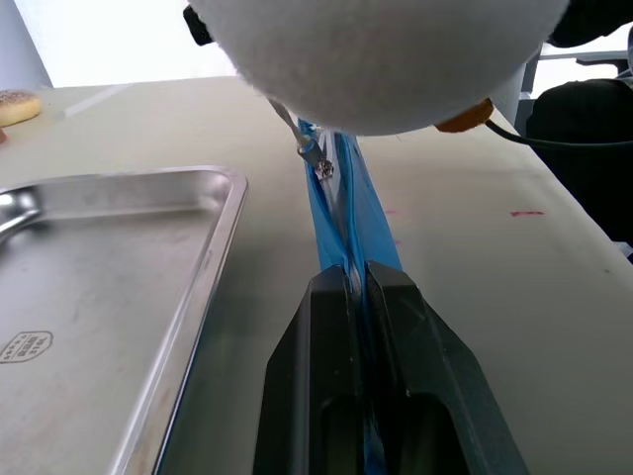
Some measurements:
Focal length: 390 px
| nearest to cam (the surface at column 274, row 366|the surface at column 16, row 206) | the surface at column 274, row 366 |
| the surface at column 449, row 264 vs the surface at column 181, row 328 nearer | the surface at column 181, row 328 |
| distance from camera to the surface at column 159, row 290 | 22.8 cm |
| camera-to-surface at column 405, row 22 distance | 5.5 cm |
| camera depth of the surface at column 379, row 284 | 7.8 cm |
